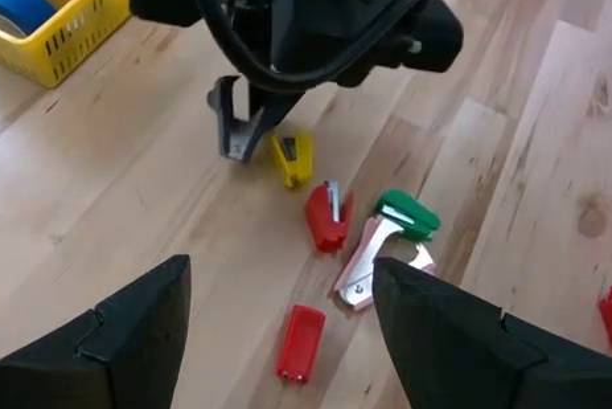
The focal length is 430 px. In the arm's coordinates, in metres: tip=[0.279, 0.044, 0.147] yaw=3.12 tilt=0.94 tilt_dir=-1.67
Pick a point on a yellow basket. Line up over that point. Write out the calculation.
Yellow basket: pixel (44, 54)
Where the gripper would land: (236, 391)
Gap right in the image ≈ -0.133 m
Gap up in the image ≈ 0.195 m
Image right, in the arm's axes = (cos(yaw), sin(yaw)) = (cos(3.12), sin(3.12)) = (-1.000, 0.022)
Image up, in the arm's axes = (-sin(yaw), cos(yaw)) = (-0.022, -1.000)
Move = gap right * image right + gap up * image up = -0.133 * (-1.000, 0.022) + 0.195 * (-0.022, -1.000) = (0.129, -0.198) m
Goal = tip + move = (0.279, 0.044) + (0.129, -0.198) = (0.408, -0.154) m
Distance to move = sqrt(0.129^2 + (-0.198)^2) = 0.236 m
Already lined up (within 0.02 m)? 0.236 >= 0.02, so no
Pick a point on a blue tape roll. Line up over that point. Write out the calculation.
Blue tape roll: pixel (8, 4)
Where the gripper would land: (236, 391)
Gap right in the image ≈ -0.152 m
Gap up in the image ≈ 0.209 m
Image right, in the arm's axes = (cos(yaw), sin(yaw)) = (cos(3.12), sin(3.12)) = (-1.000, 0.022)
Image up, in the arm's axes = (-sin(yaw), cos(yaw)) = (-0.022, -1.000)
Move = gap right * image right + gap up * image up = -0.152 * (-1.000, 0.022) + 0.209 * (-0.022, -1.000) = (0.147, -0.212) m
Goal = tip + move = (0.279, 0.044) + (0.147, -0.212) = (0.426, -0.168) m
Distance to move = sqrt(0.147^2 + (-0.212)^2) = 0.258 m
Already lined up (within 0.02 m)? 0.258 >= 0.02, so no
